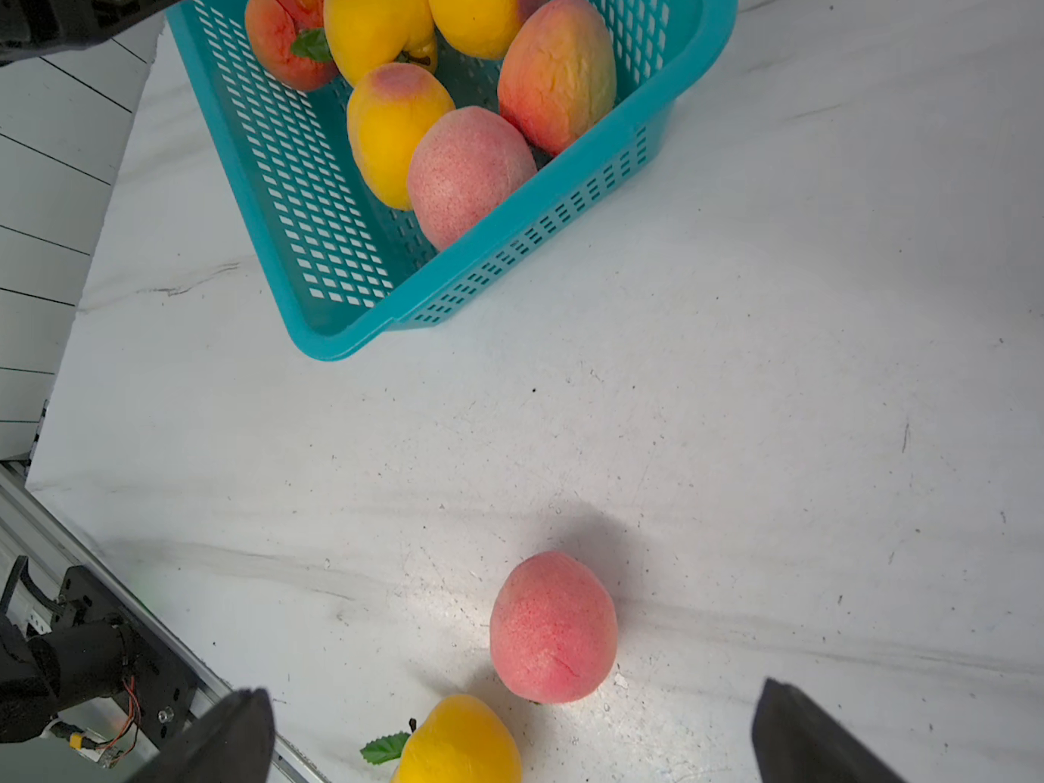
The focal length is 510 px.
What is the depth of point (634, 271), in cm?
32.0
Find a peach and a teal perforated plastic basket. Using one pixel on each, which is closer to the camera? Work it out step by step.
Peach: at (554, 619), depth: about 26.0 cm
Teal perforated plastic basket: at (358, 275), depth: about 34.8 cm
Comparison: 26.0 < 34.8
Closer to the camera: peach
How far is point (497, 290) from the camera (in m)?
0.355
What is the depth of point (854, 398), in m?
0.271
